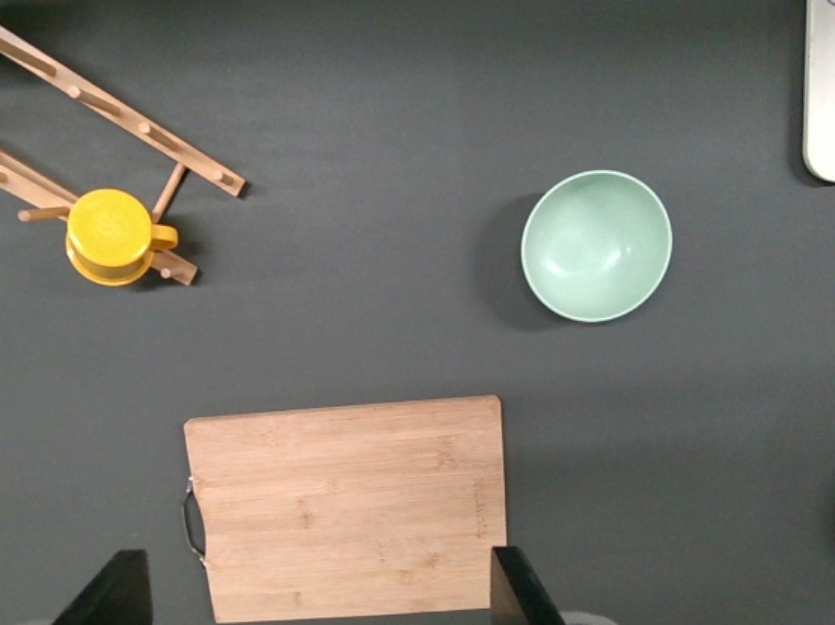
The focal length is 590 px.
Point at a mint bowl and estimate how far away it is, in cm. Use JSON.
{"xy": [596, 246], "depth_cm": 56.6}
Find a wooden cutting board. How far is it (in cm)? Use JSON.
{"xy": [347, 511], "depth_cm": 62.6}
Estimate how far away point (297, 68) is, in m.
0.56
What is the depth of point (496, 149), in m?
0.56
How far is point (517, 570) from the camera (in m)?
0.13
